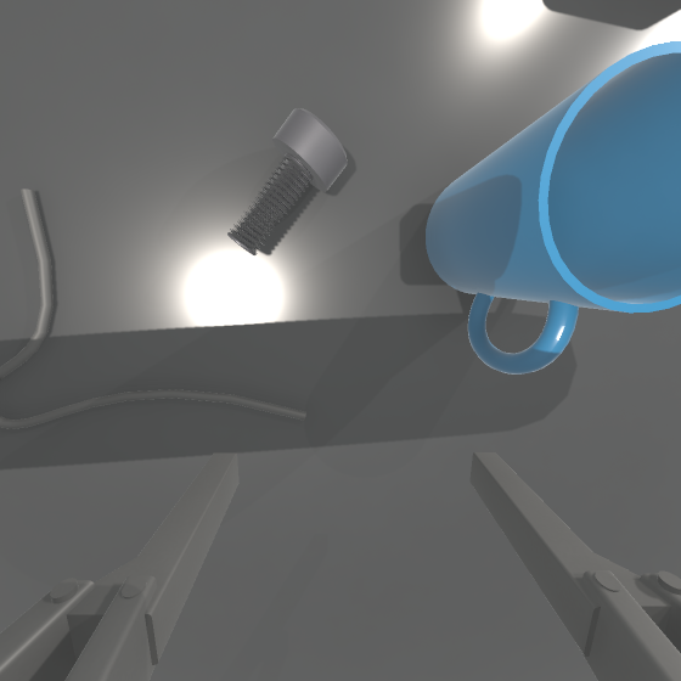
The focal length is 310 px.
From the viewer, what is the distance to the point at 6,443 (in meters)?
0.218

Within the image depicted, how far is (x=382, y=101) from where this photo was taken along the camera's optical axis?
187 mm

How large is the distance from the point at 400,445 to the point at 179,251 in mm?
202

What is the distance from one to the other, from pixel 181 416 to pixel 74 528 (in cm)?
12.3

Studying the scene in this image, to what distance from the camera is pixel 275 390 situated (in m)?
0.220

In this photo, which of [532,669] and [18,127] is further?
[532,669]

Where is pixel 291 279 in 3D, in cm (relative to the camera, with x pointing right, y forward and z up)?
(-3.2, 20.5, 4.0)

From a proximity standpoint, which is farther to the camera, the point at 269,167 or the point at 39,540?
the point at 39,540

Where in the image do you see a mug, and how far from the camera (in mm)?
[589, 209], 166 mm

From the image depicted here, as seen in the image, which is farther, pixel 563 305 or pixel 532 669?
pixel 532 669

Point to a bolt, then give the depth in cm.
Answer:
(298,168), 16.8 cm

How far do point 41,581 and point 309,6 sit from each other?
43.4cm

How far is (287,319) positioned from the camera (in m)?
0.210

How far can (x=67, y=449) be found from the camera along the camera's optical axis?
221 mm

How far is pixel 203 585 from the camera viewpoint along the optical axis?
24.9 centimetres

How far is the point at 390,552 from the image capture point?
25.2cm

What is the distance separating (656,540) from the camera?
0.861 feet

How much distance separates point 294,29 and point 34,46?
0.472 feet

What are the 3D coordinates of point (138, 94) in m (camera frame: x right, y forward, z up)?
(-0.116, 0.180, 0.141)
